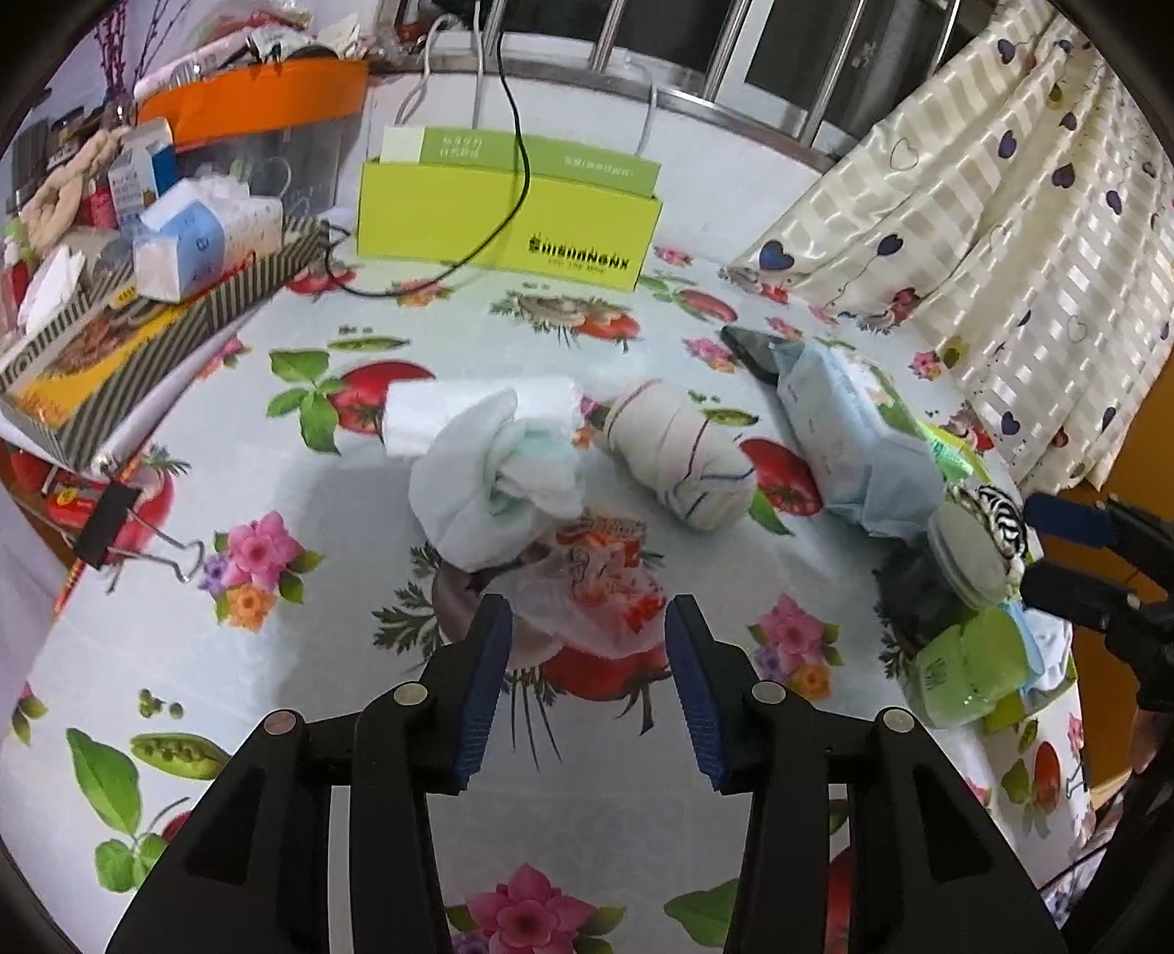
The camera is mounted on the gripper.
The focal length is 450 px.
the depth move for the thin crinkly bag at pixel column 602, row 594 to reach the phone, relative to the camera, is farther
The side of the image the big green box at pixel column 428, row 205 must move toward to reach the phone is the right.
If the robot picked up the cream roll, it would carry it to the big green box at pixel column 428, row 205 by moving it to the left in the frame.
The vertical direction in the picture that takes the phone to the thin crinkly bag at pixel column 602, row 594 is down.
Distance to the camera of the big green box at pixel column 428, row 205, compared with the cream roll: farther.
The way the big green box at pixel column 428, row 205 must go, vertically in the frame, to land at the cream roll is down.
